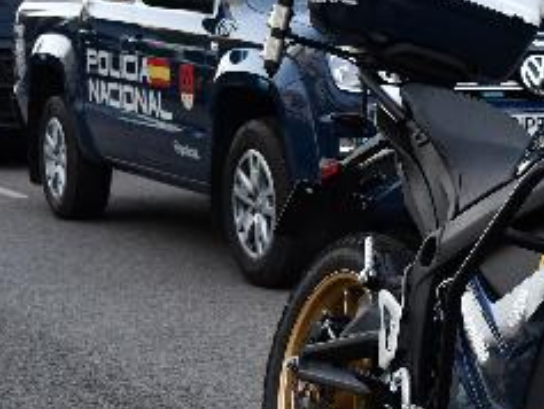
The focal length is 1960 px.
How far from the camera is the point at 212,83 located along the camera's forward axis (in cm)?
945

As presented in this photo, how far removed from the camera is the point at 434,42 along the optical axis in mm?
4447

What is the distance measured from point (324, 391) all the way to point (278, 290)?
4.08m

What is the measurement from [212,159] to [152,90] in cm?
78

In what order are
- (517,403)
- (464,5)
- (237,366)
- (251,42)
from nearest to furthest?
(517,403) → (464,5) → (237,366) → (251,42)

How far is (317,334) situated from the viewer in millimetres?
4827

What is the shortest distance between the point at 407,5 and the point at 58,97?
7.47 m

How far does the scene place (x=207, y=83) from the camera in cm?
954

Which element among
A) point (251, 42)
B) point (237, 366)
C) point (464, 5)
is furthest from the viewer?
point (251, 42)

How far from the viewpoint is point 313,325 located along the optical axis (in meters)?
4.86

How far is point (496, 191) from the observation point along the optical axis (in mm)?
3925

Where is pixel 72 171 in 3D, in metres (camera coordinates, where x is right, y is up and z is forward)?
(-1.17, 0.20, 11.65)

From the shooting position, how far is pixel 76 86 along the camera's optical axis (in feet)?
37.0

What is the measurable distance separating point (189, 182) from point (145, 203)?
310 cm

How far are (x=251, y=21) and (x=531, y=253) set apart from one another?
5.52 m

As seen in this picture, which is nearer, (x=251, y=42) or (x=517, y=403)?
(x=517, y=403)

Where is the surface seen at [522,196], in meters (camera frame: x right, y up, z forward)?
(0.48, 0.02, 3.77)

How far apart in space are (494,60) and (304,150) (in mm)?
4152

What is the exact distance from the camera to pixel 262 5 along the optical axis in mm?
9281

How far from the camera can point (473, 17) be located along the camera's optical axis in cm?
443

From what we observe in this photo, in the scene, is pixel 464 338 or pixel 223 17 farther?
pixel 223 17

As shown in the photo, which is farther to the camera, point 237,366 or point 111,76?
point 111,76

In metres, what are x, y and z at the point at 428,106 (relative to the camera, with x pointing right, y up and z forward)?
(0.35, 0.22, 4.34)
